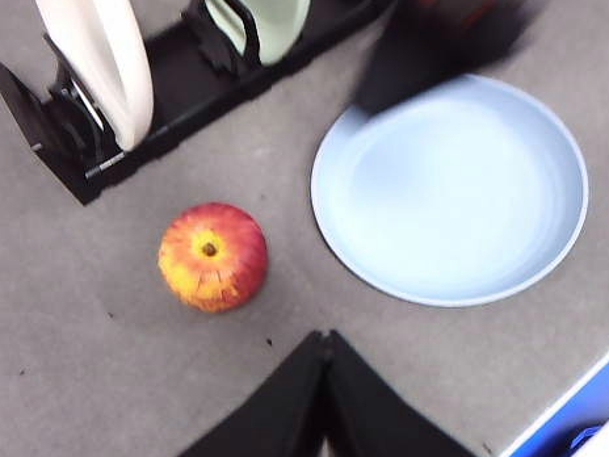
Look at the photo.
The depth offset of the spot at pixel (361, 195) relative to the spot at pixel (429, 397) is 7.5 cm.
The distance from the camera to the apple at (211, 256) is 41.9 cm.
The spot at pixel (137, 104) appears at a camera distance of 42.1 cm.
Depth-wise, of the spot at pixel (236, 235) and the spot at pixel (276, 395), the nearer is the spot at pixel (276, 395).
